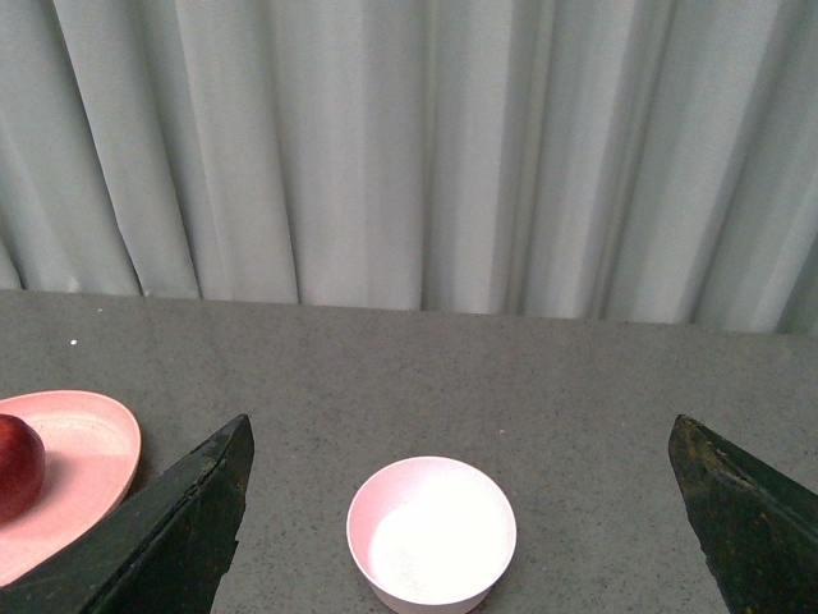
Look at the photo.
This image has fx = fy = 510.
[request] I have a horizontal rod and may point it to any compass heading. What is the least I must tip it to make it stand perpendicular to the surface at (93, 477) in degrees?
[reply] 89 deg.
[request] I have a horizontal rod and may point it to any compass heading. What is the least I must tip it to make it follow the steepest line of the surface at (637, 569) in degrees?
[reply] 0 deg.
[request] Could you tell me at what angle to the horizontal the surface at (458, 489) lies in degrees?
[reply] 68 deg.
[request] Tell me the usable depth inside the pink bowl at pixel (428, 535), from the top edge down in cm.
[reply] 4cm.
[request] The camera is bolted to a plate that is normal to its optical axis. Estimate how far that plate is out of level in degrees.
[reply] 60 deg.
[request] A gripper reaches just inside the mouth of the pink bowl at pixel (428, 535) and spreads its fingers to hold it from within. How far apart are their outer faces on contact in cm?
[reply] 11cm.
